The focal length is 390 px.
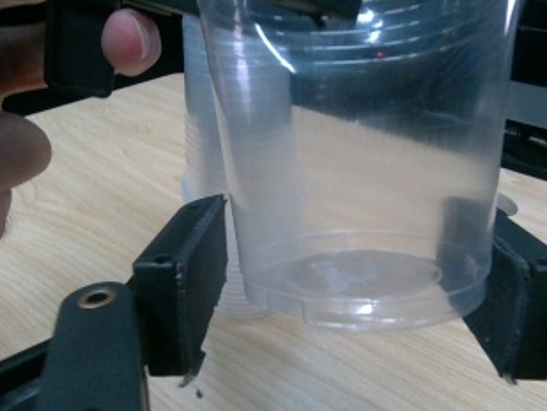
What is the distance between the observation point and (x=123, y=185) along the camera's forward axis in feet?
1.29

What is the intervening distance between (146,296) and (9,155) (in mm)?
66

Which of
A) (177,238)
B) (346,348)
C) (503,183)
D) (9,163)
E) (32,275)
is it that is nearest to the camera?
(177,238)

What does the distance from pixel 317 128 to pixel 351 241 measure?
22 mm

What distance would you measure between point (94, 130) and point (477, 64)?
1.661 ft

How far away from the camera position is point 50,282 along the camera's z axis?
0.28 meters

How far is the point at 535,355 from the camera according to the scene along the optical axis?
0.07 m

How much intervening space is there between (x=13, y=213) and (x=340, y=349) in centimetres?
30.7

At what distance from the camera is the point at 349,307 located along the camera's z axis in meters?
0.07

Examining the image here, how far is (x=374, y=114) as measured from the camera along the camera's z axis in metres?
0.07

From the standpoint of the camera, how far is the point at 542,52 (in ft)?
4.71

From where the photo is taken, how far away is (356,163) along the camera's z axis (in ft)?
0.22

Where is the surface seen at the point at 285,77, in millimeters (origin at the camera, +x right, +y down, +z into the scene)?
(2, -22, 65)

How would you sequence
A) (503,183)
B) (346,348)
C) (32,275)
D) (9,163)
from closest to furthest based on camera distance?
(9,163) < (346,348) < (32,275) < (503,183)

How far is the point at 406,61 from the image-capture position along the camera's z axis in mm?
62

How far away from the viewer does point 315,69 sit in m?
0.06

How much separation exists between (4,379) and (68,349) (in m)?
0.02

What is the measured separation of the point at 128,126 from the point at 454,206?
498 millimetres

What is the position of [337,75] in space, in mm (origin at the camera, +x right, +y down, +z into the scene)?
(11, -22, 64)

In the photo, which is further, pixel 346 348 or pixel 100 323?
pixel 346 348

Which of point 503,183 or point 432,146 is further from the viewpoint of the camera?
point 503,183

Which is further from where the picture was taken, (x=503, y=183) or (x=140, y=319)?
(x=503, y=183)

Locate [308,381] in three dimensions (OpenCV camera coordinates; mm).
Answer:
(21, 103, 223)
